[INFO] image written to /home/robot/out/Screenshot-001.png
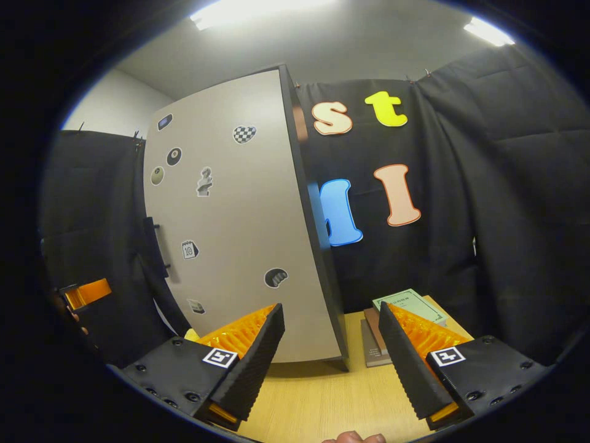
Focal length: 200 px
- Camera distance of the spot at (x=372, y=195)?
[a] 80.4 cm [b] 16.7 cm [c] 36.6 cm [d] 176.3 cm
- [a]
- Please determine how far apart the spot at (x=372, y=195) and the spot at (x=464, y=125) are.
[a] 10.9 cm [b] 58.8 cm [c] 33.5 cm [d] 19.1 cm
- [b]
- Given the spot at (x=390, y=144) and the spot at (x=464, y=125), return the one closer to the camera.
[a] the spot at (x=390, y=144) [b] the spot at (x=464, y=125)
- [b]
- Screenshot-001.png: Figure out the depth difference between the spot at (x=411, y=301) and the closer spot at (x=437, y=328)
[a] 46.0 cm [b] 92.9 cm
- [a]
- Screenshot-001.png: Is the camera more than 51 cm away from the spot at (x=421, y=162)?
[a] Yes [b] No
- [a]
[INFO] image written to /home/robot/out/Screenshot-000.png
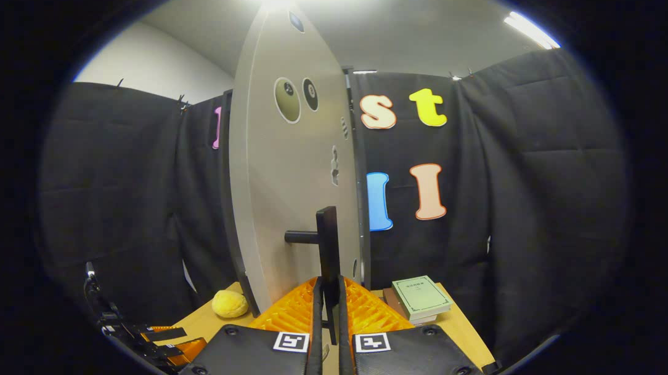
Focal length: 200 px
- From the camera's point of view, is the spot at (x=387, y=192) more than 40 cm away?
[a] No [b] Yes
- [b]
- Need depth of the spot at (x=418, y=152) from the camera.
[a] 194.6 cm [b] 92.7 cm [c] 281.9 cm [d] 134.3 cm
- [b]
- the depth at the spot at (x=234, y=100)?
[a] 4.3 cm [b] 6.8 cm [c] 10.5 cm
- [c]
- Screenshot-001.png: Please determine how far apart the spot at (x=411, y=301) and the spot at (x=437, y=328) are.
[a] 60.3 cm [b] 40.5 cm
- [a]
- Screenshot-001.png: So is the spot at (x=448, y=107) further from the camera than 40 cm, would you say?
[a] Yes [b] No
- [a]
